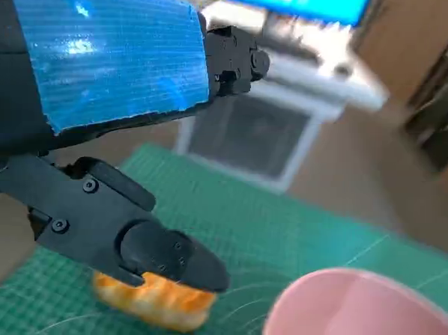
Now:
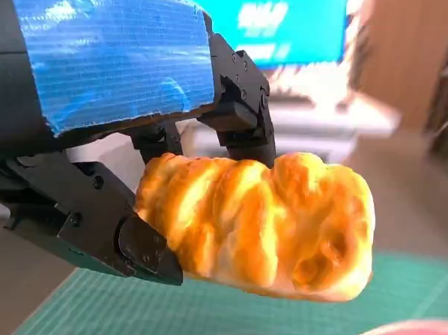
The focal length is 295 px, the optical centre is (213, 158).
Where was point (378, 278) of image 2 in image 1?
[331, 239]
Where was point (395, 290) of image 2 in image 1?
[341, 249]
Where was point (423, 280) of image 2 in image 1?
[363, 245]
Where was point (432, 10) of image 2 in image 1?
out of view
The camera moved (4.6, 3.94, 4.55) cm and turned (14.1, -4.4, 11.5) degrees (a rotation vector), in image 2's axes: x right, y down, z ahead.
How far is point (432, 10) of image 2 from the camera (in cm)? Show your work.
Match in image 1: out of view, so can't triangulate
Depth ≈ 227.1 cm
